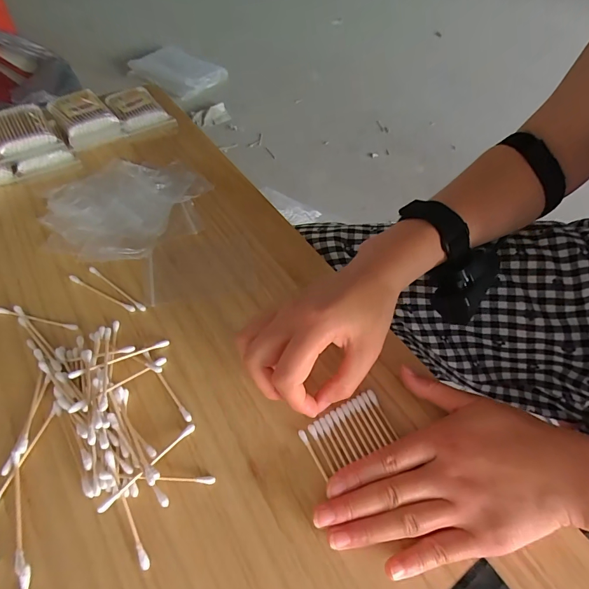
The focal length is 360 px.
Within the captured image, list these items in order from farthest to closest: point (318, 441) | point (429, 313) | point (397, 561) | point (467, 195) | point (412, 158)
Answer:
point (412, 158), point (429, 313), point (467, 195), point (318, 441), point (397, 561)

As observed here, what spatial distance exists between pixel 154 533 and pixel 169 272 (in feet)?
0.670

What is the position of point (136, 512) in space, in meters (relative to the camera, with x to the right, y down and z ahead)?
(-0.100, 0.137, 0.224)

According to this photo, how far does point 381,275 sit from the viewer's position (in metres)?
0.259

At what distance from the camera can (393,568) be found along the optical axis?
0.674 ft

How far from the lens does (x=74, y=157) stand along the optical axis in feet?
1.365

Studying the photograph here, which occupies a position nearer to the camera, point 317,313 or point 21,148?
point 317,313

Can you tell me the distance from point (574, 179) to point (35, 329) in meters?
0.484

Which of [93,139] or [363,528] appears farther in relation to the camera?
[93,139]

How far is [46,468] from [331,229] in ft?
1.027

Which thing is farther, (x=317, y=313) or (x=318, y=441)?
(x=318, y=441)

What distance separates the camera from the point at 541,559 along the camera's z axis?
0.223m

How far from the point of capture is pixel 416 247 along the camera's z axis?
27.8 cm

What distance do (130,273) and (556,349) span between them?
15.91 inches

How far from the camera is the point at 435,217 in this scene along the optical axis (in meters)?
0.290

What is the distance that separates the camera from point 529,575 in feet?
0.718

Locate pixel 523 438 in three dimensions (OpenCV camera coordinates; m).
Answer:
(0.146, 0.092, 0.227)

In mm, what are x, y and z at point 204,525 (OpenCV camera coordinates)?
(-57, 145, 224)

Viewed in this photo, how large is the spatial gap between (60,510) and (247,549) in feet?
0.397

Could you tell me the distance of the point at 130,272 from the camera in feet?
1.067

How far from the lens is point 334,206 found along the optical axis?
1.533 meters

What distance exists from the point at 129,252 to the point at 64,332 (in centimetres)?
8.9

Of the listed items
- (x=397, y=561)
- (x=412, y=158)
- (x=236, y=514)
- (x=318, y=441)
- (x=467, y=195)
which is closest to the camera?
(x=397, y=561)
